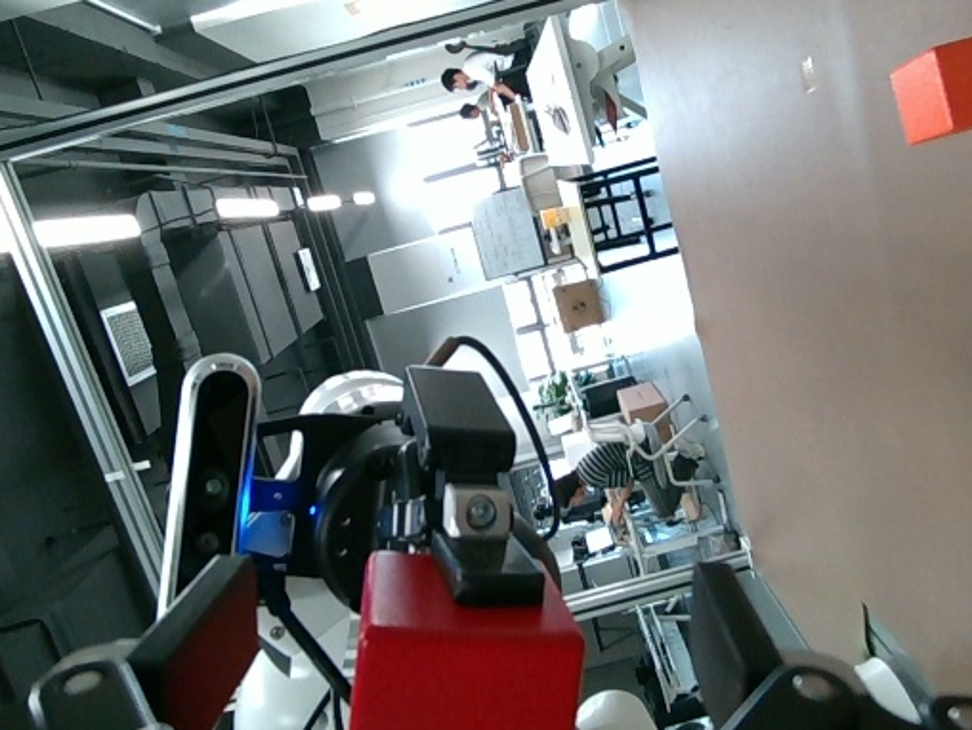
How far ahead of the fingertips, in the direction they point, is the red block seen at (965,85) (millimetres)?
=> Still 277 millimetres.
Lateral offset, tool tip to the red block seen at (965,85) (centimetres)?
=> Maybe 26.5 centimetres right.
